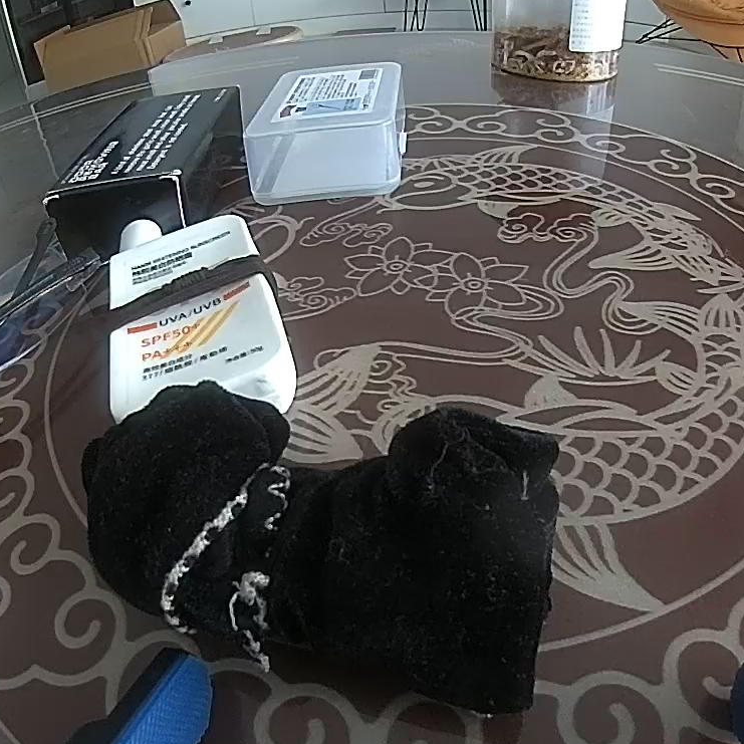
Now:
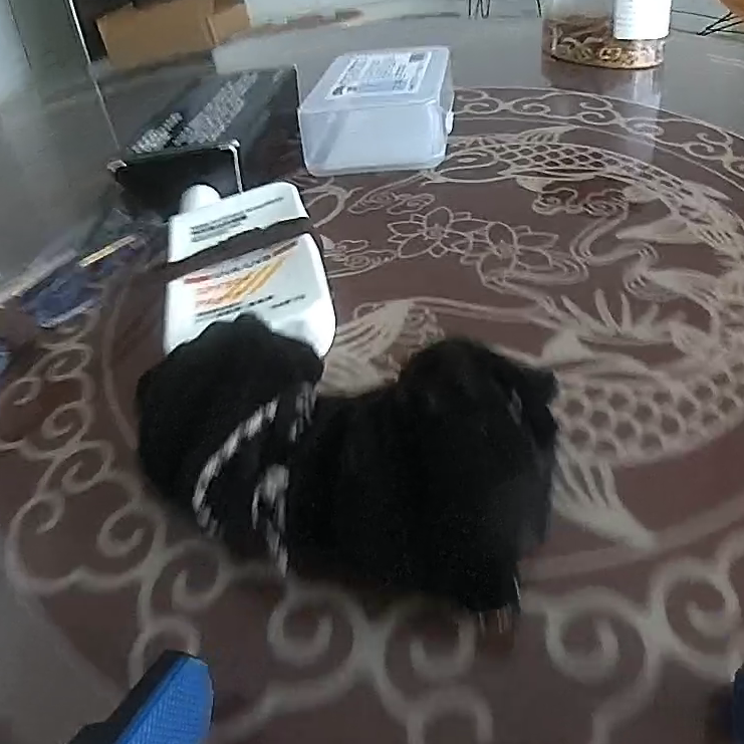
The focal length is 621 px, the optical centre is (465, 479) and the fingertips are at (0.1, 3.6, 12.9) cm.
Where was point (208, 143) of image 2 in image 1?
[147, 171]
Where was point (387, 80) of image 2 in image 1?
[337, 100]
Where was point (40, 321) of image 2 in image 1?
out of view
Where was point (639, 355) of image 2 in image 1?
[625, 398]
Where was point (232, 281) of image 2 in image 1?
[180, 330]
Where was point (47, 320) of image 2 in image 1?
out of view
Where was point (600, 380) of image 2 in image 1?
[588, 428]
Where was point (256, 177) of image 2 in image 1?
[200, 208]
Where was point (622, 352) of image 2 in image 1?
[607, 396]
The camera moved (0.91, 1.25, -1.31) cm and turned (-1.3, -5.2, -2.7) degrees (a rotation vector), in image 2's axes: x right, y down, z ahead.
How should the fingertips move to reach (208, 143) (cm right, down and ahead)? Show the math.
Match in image 1: (147, 171)
Lens distortion: too large to triangulate
Depth by eye ≈ 20.4 cm
Right of the camera ≈ -10.2 cm
Down from the camera ≈ -13.3 cm
Offset = (right, down, depth) − fingertips = (-10.2, -13.3, 20.4) − (0.1, 3.6, 12.9) = (-10.3, -16.9, 7.5) cm
Would the fingertips close on that exact spot? no
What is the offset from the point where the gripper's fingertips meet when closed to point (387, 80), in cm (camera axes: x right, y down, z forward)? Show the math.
Match in image 1: (337, 100)
Lens distortion: too large to triangulate
Depth by eye ≈ 23.0 cm
Right of the camera ≈ -3.5 cm
Down from the camera ≈ -17.5 cm
Offset = (right, down, depth) − fingertips = (-3.5, -17.5, 23.0) − (0.1, 3.6, 12.9) = (-3.6, -21.1, 10.1) cm
Would the fingertips close on that exact spot? no
